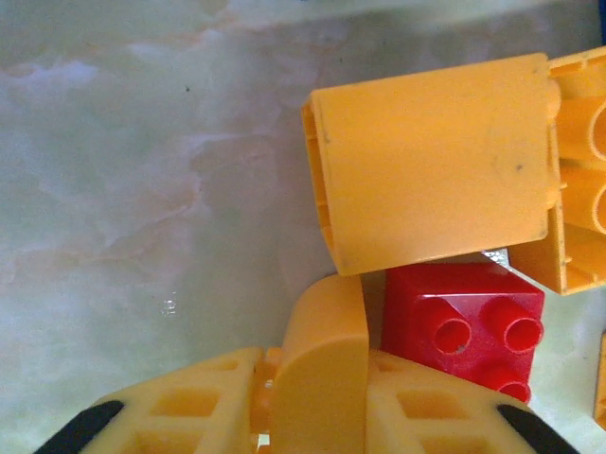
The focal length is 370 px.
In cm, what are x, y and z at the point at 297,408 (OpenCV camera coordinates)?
(-0.1, 3.5, 7.1)

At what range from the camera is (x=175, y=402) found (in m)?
0.070

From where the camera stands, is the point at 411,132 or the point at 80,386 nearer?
the point at 411,132

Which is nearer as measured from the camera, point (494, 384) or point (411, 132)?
point (411, 132)

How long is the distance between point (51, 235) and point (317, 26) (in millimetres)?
82

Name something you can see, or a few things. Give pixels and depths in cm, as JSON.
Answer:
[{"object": "scuffed orange brick", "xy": [430, 165], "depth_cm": 6.2}]

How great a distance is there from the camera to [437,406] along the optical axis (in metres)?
0.070

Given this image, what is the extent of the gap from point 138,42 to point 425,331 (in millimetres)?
90

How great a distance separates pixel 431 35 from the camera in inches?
3.38

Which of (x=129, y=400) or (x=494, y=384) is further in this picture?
(x=494, y=384)

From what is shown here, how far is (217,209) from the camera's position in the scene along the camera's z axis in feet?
0.304

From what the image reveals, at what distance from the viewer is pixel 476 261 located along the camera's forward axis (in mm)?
99

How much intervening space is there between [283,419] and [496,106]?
0.068 metres

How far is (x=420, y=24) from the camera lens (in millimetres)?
85

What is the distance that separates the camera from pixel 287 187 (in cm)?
9.3

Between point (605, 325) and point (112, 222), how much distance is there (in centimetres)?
14.1

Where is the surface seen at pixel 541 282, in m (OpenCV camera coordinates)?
(0.054, 0.013, 0.084)

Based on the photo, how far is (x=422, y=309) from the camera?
83 millimetres
